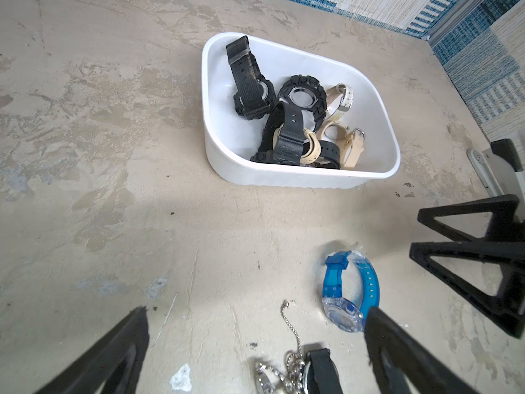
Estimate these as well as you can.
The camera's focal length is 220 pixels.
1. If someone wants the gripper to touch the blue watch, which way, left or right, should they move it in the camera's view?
Right.
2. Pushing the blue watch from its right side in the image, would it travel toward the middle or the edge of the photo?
The middle.
